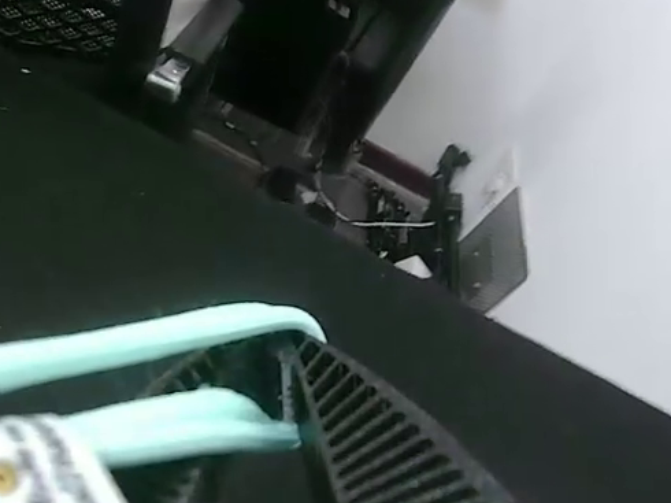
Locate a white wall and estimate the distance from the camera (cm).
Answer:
(631, 145), 101.8 cm

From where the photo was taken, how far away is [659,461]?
1.225 ft

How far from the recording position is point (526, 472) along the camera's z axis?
323 millimetres

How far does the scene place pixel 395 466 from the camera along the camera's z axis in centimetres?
9.5

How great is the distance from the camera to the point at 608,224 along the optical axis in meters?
0.99

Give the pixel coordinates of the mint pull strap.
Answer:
[99,348]

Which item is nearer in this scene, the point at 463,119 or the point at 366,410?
the point at 366,410

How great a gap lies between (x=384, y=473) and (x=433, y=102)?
5.176ft

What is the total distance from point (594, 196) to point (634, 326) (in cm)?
28.4

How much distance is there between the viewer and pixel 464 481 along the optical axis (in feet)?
0.30

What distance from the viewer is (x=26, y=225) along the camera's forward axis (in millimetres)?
281

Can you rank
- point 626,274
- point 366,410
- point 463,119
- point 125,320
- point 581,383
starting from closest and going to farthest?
point 366,410
point 125,320
point 581,383
point 626,274
point 463,119

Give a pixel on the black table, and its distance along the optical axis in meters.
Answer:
(17, 173), 0.296 meters

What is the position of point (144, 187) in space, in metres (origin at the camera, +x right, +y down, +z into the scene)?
(-0.101, -0.034, 0.327)

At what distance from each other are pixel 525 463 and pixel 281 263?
0.542 feet

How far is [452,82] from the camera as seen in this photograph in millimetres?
1551

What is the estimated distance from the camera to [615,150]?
105.6cm

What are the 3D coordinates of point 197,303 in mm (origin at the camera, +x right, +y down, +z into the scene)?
(-66, 25, 297)

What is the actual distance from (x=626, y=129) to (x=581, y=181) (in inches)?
4.38
